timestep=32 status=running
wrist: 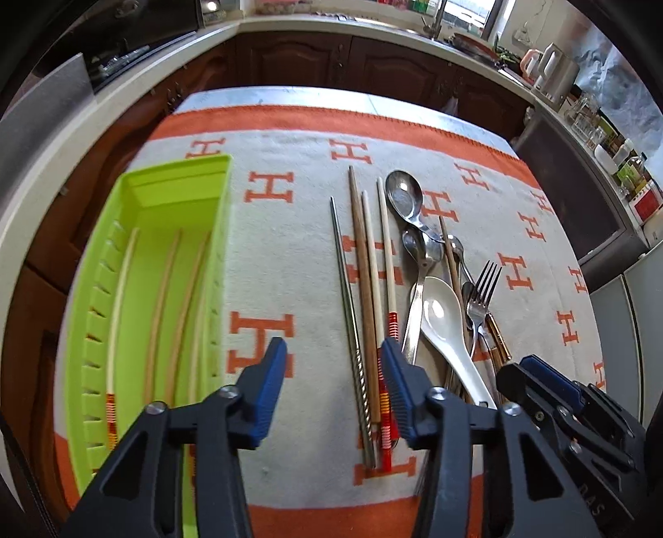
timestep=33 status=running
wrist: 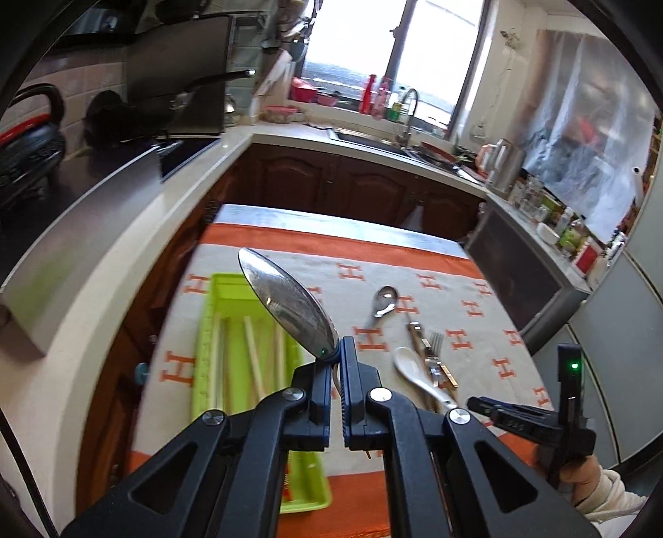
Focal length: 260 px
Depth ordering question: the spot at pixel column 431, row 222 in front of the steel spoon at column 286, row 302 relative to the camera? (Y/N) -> N
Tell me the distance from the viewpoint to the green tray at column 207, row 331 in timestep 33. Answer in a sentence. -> In camera coordinates, the green tray at column 207, row 331 in timestep 33 has a depth of 28.1 cm.
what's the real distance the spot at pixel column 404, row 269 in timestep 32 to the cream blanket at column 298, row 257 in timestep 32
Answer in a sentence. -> The distance of the spot at pixel column 404, row 269 in timestep 32 from the cream blanket at column 298, row 257 in timestep 32 is about 8.9 cm.
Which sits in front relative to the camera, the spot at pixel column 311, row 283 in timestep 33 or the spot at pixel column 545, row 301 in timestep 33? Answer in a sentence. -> Out of the spot at pixel column 311, row 283 in timestep 33 and the spot at pixel column 545, row 301 in timestep 33, closest to the camera is the spot at pixel column 311, row 283 in timestep 33.
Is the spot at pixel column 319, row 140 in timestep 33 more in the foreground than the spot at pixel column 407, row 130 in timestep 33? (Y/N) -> Y
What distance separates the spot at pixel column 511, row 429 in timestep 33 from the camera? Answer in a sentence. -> The camera sees the spot at pixel column 511, row 429 in timestep 33 at a depth of 17.3 cm.
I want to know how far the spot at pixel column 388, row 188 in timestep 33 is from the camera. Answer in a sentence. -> The camera sees the spot at pixel column 388, row 188 in timestep 33 at a depth of 101.8 cm.
